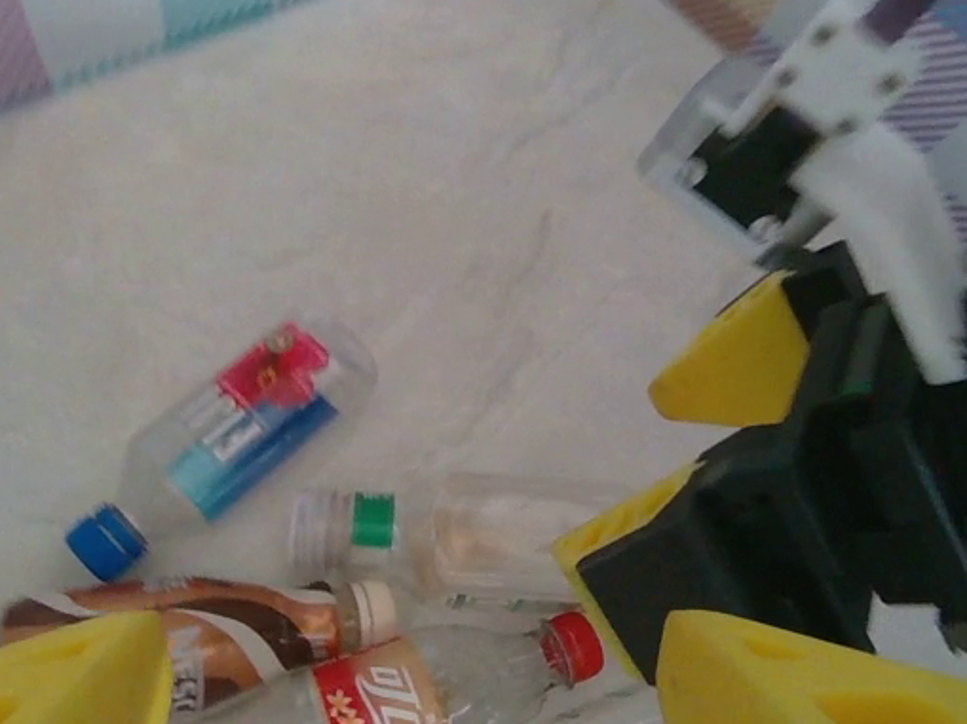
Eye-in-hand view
In this picture, the red cap at 574,650 is left of the gripper or right? Answer in JSON.
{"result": "right"}
How far does the hand need to go straight ahead to be even with the red cap at 574,650? Measure in cm. Answer in JSON.
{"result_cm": 17.7}
Relative to the gripper, how far over to the left or right is the white cap at 375,599? Measure in cm. Answer in JSON. Use signs: + is right.
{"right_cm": -1.6}
Robot, how far forward along the approach axis is the white cap at 375,599 from your fingertips? Measure in cm. Answer in JSON.
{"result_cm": 19.3}
